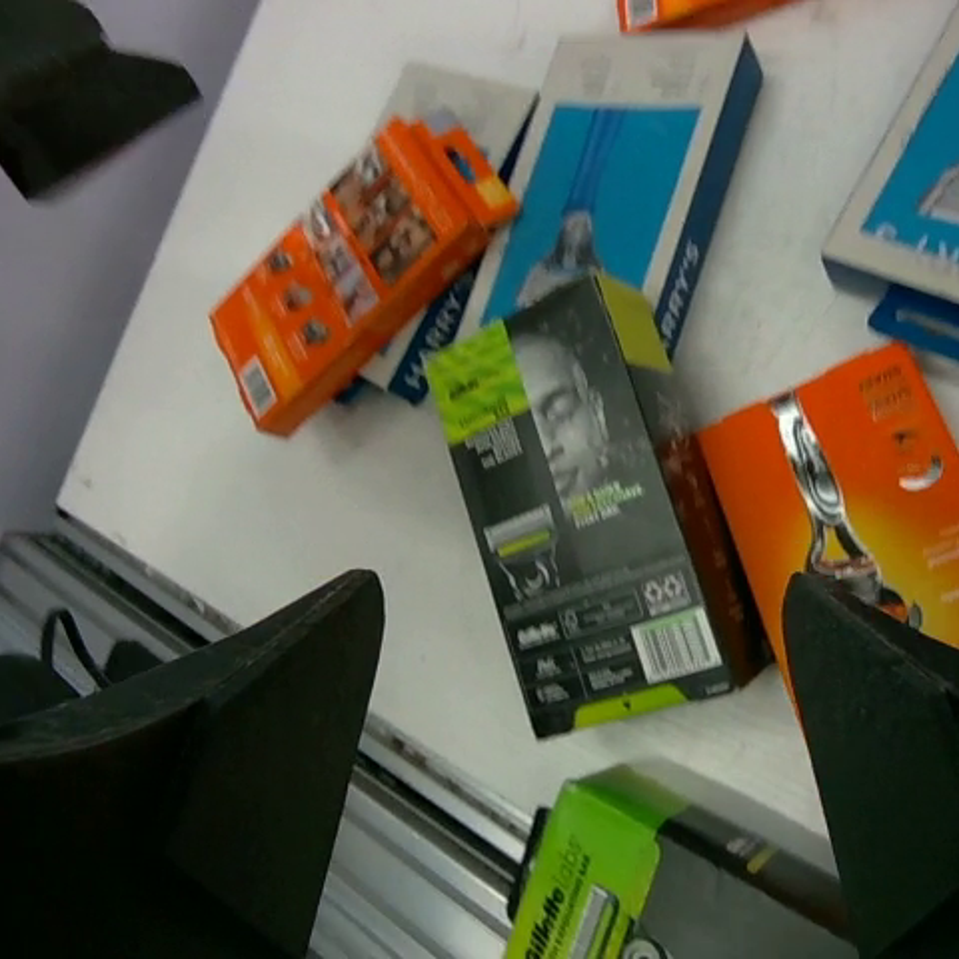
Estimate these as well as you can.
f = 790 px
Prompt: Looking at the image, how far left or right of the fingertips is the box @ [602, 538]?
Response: 1.1 centimeters right.

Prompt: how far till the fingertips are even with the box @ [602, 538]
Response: 10.7 centimeters.

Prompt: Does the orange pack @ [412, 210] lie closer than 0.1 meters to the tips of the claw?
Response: No.

